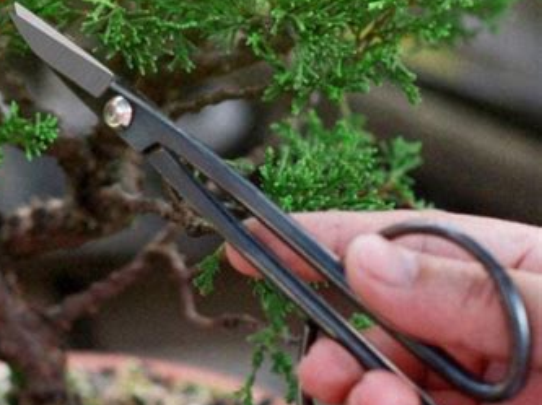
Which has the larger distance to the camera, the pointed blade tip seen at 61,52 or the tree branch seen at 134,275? The tree branch is the more distant one.
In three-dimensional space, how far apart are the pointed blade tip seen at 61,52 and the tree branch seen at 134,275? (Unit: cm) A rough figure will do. Around 18 centimetres, point to point.
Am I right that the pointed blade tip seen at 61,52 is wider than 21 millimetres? Nope
